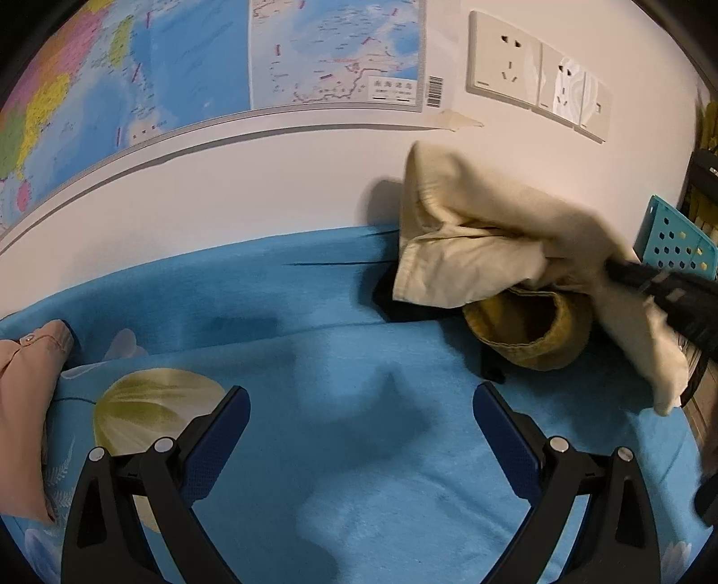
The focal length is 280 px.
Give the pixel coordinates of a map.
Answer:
[180, 68]

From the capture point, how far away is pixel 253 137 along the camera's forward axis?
0.554ft

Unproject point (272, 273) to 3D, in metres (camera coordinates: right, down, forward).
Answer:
(-0.072, -0.028, 0.219)

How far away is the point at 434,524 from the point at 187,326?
240mm

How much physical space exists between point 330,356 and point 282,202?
129mm

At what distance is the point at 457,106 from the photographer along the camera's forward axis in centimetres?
17.9

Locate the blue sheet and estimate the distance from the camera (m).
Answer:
(359, 449), 0.145 m

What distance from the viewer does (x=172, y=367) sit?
172mm

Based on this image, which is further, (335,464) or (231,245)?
(231,245)

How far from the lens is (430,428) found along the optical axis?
0.507 feet

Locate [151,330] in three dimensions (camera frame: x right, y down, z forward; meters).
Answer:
(-0.198, 0.022, 0.207)

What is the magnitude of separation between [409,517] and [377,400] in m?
0.08

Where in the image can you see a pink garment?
(23,404)

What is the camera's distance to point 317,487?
127mm

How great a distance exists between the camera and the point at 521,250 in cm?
14.8

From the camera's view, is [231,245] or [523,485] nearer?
[523,485]

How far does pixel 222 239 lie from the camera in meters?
0.21

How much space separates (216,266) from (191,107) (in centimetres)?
13.4

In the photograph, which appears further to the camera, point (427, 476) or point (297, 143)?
point (297, 143)

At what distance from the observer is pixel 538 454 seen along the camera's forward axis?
0.198ft

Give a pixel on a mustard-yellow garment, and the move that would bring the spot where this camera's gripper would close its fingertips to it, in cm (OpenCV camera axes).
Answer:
(530,333), offset (10.7, -1.9, 1.8)
